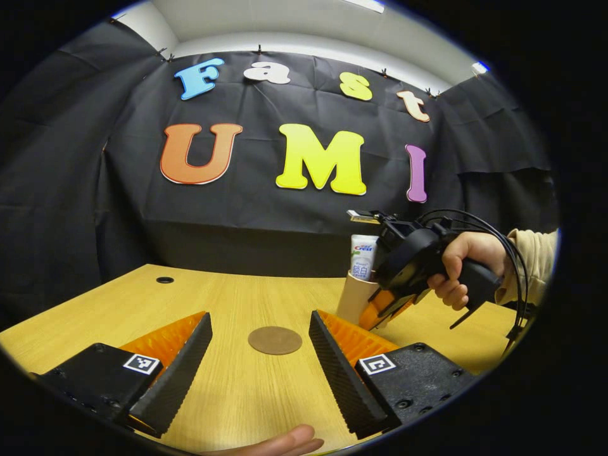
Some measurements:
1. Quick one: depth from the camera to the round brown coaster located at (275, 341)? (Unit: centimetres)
28.0
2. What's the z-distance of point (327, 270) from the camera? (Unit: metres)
0.715
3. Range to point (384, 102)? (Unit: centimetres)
84.3
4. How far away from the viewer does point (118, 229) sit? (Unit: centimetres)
47.3
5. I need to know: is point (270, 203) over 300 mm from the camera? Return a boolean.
true
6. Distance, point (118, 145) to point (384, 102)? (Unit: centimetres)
126.5
